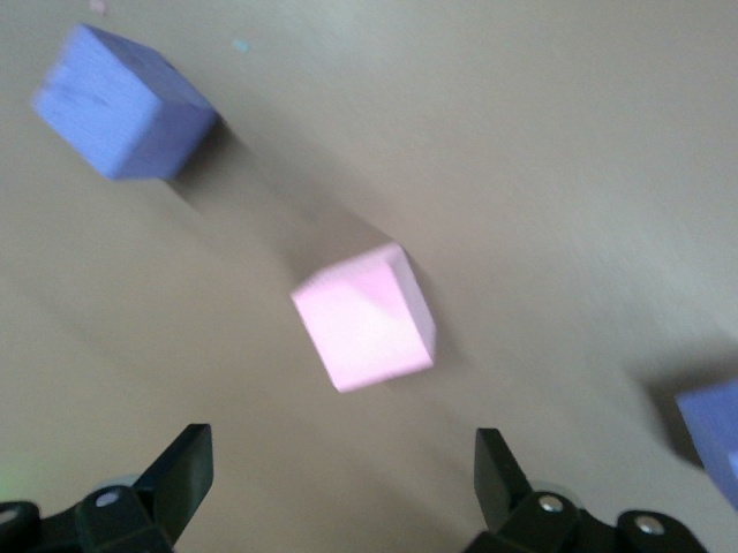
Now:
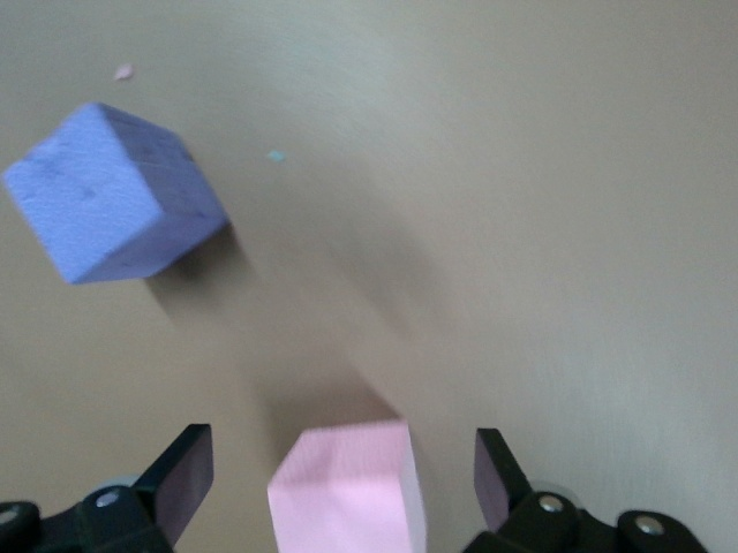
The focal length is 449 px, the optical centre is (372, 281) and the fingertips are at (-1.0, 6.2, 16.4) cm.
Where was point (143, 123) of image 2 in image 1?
[125, 40]
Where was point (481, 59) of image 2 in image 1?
out of view
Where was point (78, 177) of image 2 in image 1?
[87, 85]
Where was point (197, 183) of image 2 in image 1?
[182, 84]
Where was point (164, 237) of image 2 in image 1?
[169, 129]
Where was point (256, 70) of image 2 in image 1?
out of view
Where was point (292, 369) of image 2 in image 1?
[298, 222]
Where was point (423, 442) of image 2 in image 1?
[422, 264]
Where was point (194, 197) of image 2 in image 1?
[182, 93]
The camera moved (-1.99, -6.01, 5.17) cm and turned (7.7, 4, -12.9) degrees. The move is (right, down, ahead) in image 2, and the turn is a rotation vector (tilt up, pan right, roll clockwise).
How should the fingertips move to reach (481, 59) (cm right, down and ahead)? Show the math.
Same point in image 1: out of view, so can't triangulate
Depth ≈ 22.1 cm
Right of the camera ≈ 5.4 cm
Down from the camera ≈ -11.1 cm
From the fingertips = (right, down, depth) − fingertips = (5.4, -11.1, 22.1) − (-1.0, 6.2, 16.4) = (6.4, -17.3, 5.7) cm
Between the fingers? no
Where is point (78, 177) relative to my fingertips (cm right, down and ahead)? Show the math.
Same point in image 1: (87, 85)
Lens distortion: small
With the camera's turn undone = (87, 85) rotated by (-7.7, -4, 12.9) degrees = (104, 86)
Disparity in y = 86 − 177 = -91 px
Pixels from centre = 86 − 281 = -195 px
Depth = (focal length × move down − pixels from centre × move ahead) ÷ disparity = (449 × (-6.01) − (-195) × 5.17) ÷ (-91) = (-2698.49 − (-1008.15)) ÷ (-91) = -1690.34 ÷ (-91) = 18.6 cm
Right of the camera ≈ -12.3 cm
Down from the camera ≈ -4.4 cm
From the fingertips = (right, down, depth) − fingertips = (-12.3, -4.4, 18.6) − (-1.0, 6.2, 16.4) = (-11.3, -10.6, 2.2) cm
Between the fingers? no
